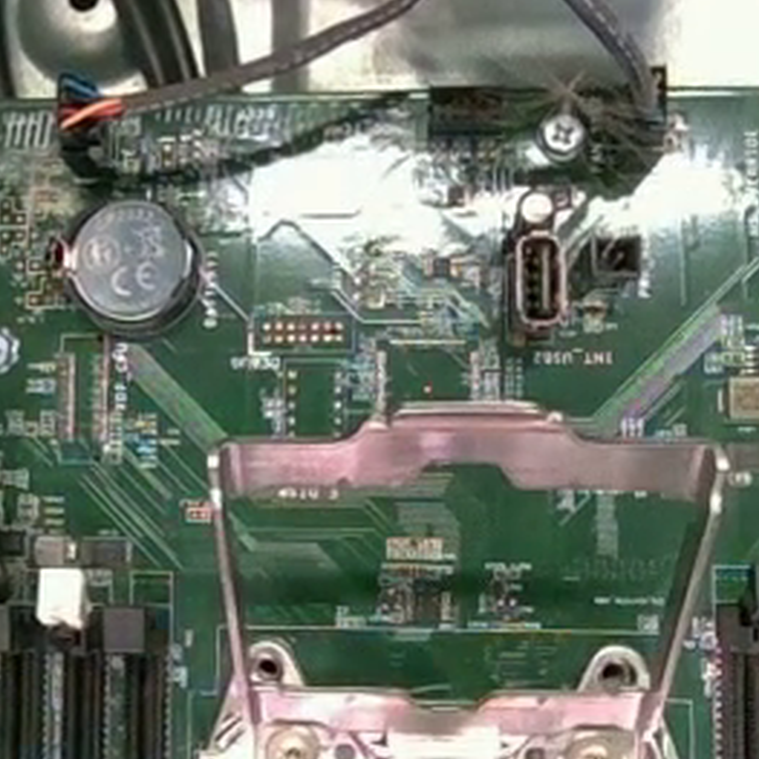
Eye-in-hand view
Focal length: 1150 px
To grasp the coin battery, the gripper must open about 2.1 centimetres.
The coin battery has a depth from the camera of 18.2 centimetres.
